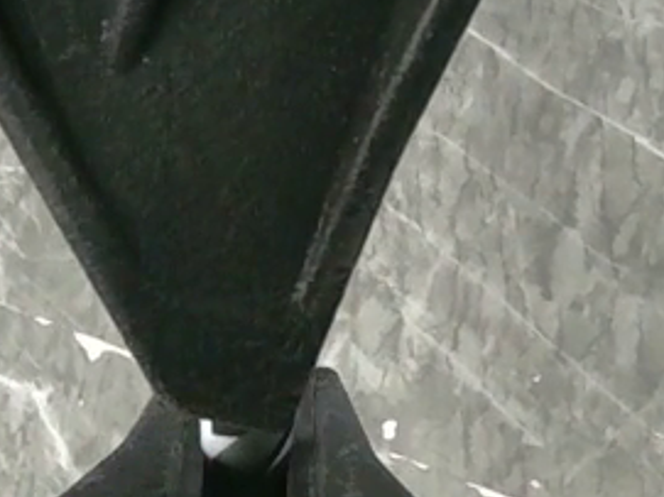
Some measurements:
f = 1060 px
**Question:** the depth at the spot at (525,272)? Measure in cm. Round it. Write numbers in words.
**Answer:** Thirty-nine centimetres

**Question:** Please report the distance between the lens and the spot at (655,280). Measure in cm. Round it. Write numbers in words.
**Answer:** Thirty-six centimetres

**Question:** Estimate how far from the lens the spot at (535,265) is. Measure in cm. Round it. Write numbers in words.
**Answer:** Thirty-nine centimetres

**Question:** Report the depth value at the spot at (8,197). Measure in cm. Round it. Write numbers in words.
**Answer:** Fifty-five centimetres

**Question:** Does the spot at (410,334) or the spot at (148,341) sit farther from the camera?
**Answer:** The spot at (410,334)

